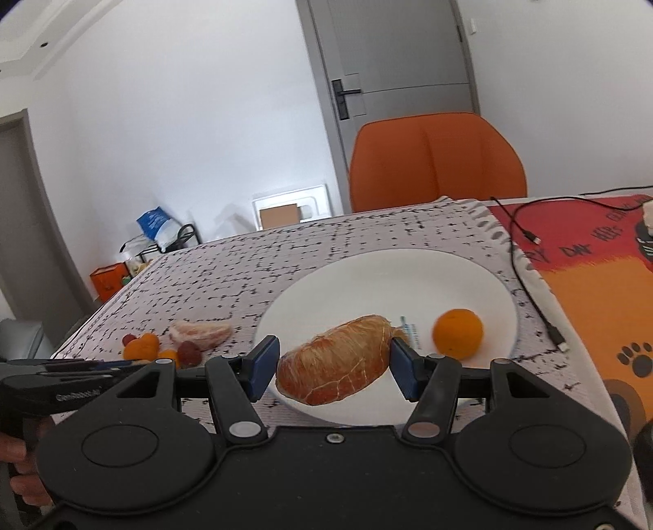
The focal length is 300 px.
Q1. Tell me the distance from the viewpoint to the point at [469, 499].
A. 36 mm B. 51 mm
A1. A

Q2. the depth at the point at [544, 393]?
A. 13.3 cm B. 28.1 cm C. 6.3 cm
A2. C

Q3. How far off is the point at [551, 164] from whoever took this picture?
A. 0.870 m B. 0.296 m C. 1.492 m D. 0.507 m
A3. A

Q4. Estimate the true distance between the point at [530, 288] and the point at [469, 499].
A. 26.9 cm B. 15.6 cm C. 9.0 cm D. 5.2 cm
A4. A

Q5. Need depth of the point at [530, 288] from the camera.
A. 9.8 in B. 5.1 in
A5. A

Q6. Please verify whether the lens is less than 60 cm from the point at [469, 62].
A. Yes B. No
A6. B

